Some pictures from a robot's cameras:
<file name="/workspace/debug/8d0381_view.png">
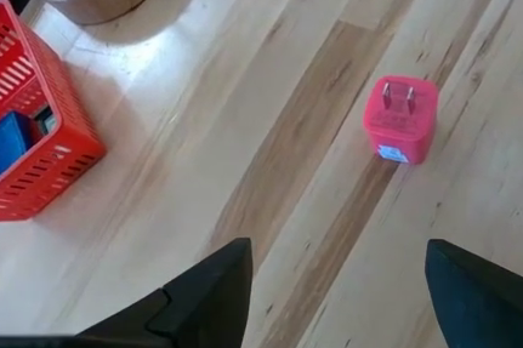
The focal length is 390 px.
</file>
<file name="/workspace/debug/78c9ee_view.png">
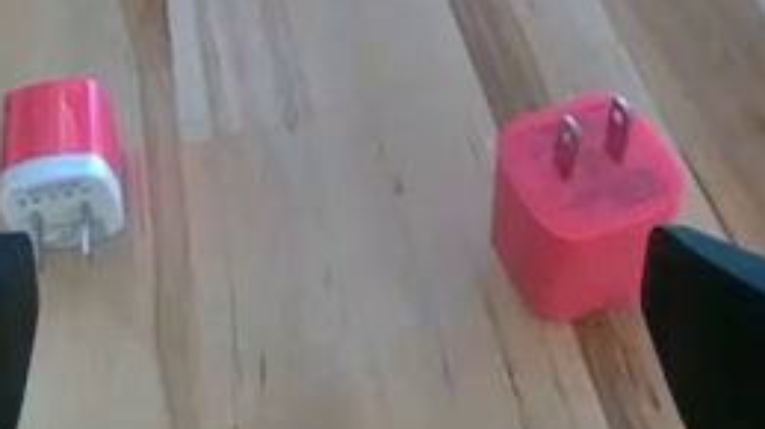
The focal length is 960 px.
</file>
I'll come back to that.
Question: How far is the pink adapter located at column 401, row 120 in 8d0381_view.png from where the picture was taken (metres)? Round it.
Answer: 0.20 meters

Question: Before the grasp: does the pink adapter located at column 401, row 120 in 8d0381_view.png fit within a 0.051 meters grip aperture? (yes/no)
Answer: yes

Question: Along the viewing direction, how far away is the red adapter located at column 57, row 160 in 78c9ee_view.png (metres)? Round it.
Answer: 0.24 meters

